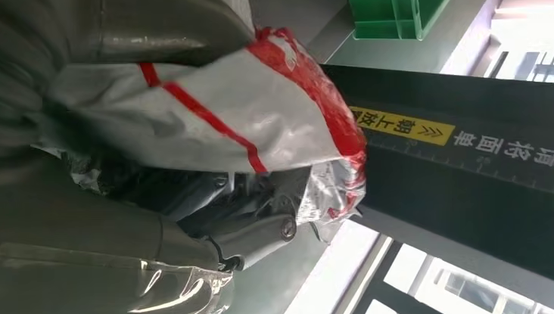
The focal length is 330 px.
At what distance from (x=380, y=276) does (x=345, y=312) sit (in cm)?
27.6

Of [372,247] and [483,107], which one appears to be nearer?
[483,107]

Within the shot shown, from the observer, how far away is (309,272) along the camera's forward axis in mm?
533

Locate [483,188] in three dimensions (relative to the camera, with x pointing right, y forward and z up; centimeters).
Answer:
(14.7, 23.6, -2.2)

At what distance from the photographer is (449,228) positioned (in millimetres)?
228

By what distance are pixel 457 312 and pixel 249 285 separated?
5.212 ft

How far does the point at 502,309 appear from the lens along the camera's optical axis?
1542 millimetres

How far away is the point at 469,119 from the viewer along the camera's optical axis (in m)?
0.28

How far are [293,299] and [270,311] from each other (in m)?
0.05

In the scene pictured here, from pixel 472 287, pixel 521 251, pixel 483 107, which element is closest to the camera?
pixel 521 251

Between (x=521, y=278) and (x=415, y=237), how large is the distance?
66 mm

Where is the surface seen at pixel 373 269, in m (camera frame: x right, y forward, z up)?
(0.530, 1.822, -0.622)

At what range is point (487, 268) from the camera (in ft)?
0.72

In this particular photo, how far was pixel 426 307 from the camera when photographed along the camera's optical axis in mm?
1608

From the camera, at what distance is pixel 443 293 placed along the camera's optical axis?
5.500ft

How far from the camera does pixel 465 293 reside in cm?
164.0

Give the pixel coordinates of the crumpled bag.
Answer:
(247, 116)

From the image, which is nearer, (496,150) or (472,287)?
(496,150)
